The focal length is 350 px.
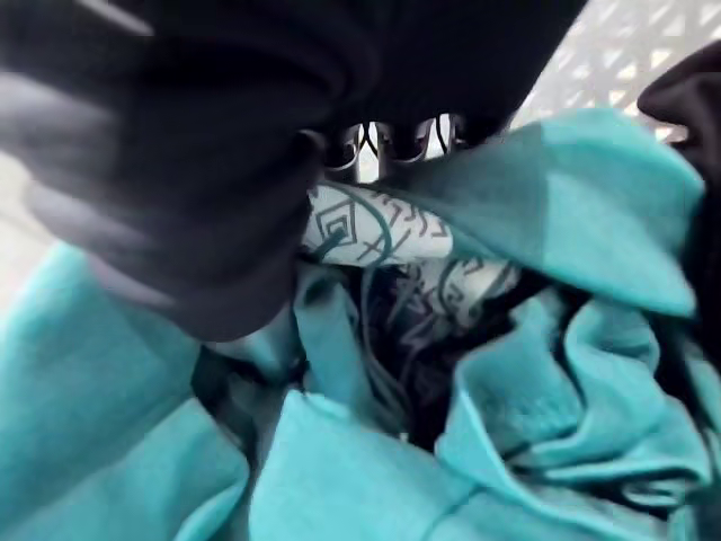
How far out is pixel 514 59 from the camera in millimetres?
68

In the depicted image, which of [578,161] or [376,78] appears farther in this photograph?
[578,161]

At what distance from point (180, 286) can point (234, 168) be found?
0.026 meters

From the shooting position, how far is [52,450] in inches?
2.76

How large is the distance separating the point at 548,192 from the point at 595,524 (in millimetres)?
68

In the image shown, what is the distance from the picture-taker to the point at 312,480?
71 millimetres

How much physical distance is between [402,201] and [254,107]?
0.043 m

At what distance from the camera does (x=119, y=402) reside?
77mm

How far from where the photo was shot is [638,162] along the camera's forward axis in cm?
8.1

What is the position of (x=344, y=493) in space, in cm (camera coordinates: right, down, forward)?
(0.0, 4.0, 6.9)

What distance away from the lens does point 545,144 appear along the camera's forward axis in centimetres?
8.5

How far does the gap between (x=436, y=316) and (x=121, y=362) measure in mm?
73

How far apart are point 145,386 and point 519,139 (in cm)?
10.5

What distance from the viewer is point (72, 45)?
40 millimetres

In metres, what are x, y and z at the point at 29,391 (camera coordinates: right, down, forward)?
(-0.061, 0.020, 0.069)

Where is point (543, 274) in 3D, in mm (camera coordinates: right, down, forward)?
(46, -3, 82)

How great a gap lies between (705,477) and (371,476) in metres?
0.062

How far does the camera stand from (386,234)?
3.10 inches

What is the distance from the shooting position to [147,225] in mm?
57
